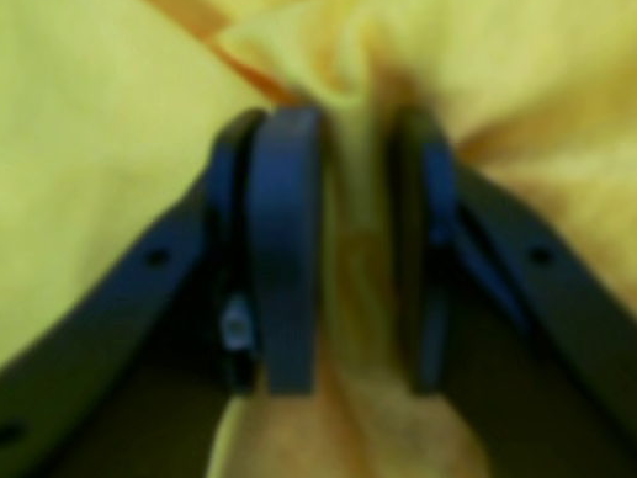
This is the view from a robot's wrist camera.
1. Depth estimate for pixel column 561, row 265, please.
It's roughly 7.9 cm from the lens.
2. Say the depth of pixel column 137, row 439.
Close to 7.4 cm.
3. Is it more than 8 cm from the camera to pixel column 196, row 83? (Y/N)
Y
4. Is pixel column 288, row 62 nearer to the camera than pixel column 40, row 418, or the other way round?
Pixel column 40, row 418 is the nearer one.
